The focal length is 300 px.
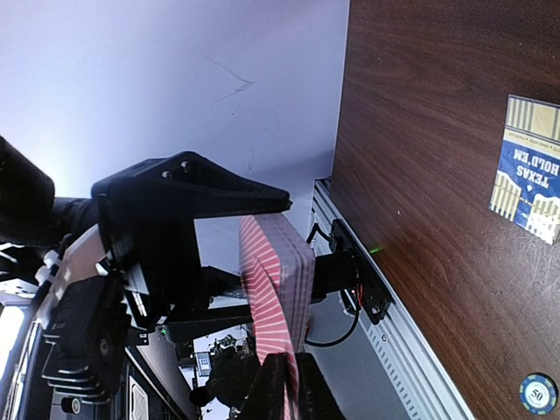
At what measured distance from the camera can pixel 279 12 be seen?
1.345 ft

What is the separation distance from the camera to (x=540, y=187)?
0.487 feet

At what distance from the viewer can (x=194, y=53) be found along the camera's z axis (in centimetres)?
42.6

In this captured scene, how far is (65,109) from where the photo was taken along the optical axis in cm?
41.0

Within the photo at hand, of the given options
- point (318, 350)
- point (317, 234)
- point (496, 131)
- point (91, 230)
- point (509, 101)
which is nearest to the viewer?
point (91, 230)

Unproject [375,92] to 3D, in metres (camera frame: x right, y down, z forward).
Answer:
(0.123, -0.156, 0.367)

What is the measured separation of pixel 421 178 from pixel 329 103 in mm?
284

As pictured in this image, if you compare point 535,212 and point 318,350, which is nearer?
point 535,212

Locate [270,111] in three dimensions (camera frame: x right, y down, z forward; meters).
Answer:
(-0.024, -0.174, 0.517)

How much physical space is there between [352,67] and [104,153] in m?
0.460

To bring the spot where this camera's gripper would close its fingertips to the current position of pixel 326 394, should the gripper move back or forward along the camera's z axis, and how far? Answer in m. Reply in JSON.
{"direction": "back", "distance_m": 0.026}

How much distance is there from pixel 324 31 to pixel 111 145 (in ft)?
1.413

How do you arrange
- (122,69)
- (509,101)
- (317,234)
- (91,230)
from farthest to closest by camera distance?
(317,234) > (122,69) > (509,101) > (91,230)

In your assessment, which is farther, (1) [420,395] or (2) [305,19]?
(2) [305,19]

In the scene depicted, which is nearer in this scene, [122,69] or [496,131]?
[496,131]

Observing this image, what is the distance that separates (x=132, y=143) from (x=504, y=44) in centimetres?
55.5

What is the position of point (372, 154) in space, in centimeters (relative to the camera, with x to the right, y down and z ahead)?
(12.4, -7.5, 40.1)

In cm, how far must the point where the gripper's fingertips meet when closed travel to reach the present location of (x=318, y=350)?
72.5

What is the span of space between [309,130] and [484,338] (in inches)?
17.91

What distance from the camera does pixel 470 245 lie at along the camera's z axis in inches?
9.56

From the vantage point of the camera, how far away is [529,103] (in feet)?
0.476

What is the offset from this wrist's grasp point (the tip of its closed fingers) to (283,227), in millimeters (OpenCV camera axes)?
(-2, -46, 38)

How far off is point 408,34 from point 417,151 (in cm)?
13.7

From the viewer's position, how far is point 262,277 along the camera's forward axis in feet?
0.424

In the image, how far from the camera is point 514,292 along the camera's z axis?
0.190 m

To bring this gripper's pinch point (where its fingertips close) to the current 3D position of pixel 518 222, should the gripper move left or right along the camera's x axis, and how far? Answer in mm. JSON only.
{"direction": "right", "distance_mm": 169}

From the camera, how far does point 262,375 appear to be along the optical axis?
7.5 centimetres
